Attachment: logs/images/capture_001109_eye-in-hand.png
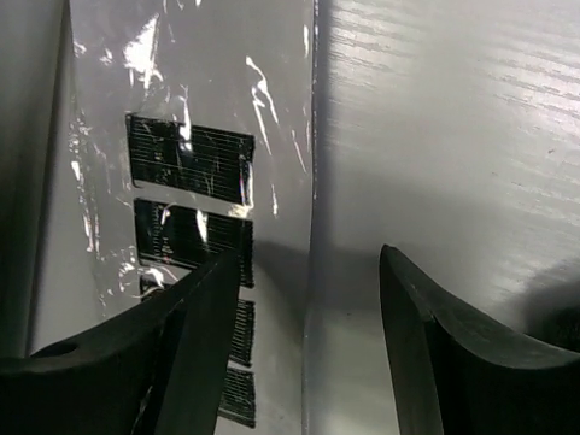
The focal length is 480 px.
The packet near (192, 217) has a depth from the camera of 15.7 centimeters.
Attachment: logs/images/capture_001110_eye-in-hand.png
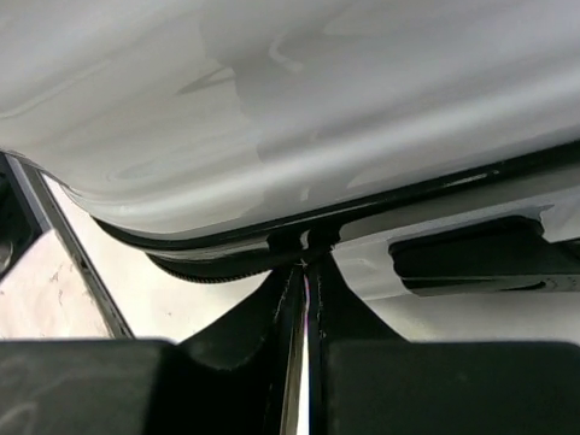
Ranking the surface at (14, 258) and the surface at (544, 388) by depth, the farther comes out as the surface at (14, 258).
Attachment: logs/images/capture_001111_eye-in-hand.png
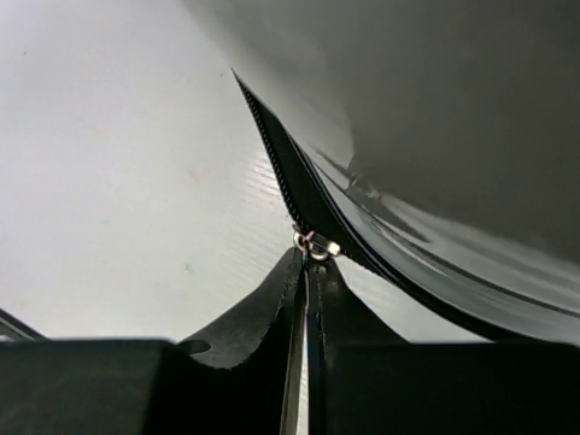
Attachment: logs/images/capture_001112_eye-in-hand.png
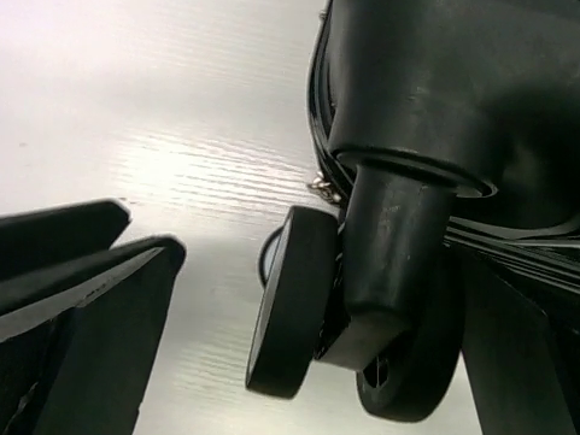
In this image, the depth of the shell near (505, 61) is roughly 10.1 centimeters.
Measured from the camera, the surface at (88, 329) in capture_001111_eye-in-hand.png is 29.2 centimeters away.
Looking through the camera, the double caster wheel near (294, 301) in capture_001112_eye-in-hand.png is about 12.2 centimeters away.
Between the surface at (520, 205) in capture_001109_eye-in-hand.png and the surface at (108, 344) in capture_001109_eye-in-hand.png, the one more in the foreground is the surface at (108, 344) in capture_001109_eye-in-hand.png.
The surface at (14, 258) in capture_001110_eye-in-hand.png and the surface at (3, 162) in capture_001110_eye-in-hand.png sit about 12.6 centimeters from each other.
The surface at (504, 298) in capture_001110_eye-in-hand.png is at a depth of 20.3 centimeters.
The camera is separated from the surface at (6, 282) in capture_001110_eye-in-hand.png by 39.7 centimeters.
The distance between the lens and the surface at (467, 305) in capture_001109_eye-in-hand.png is 9.4 centimeters.
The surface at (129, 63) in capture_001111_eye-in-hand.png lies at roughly 31.6 centimeters from the camera.
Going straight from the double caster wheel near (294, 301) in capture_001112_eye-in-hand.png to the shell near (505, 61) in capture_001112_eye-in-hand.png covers 7.6 centimeters.
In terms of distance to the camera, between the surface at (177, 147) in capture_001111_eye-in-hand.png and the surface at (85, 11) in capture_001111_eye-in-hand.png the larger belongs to the surface at (85, 11) in capture_001111_eye-in-hand.png.
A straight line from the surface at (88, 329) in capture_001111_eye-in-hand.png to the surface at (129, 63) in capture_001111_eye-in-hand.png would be 17.0 centimeters long.
